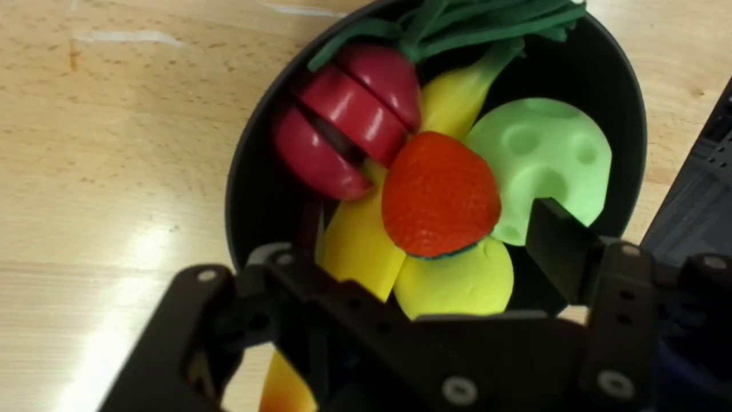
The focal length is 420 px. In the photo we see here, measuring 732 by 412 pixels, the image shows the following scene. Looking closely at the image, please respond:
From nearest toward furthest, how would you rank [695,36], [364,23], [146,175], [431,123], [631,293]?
[631,293]
[364,23]
[431,123]
[146,175]
[695,36]

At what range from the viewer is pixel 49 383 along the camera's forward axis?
9.78 inches

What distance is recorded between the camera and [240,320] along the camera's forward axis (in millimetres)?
106

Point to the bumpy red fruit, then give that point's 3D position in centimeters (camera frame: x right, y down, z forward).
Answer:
(440,194), at (2.6, -0.5, 15.0)

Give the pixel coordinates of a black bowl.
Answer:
(260, 200)

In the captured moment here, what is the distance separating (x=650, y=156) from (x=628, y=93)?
0.117 m

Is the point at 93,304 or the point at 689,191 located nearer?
the point at 93,304

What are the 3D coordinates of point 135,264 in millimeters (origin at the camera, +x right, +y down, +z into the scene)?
(-123, 30, 223)

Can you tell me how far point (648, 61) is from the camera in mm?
225

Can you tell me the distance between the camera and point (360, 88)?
14.8 cm

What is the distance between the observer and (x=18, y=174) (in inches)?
7.59

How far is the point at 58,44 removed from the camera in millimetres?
173

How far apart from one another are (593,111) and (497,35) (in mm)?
59

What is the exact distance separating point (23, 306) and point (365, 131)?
8.28 inches

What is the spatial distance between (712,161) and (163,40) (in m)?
1.660

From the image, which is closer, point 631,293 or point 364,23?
point 631,293

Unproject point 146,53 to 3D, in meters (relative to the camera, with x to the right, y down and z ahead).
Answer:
(-0.095, -0.066, 0.180)

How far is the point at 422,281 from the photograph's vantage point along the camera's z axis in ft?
0.592

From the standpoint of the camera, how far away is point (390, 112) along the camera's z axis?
0.154 metres
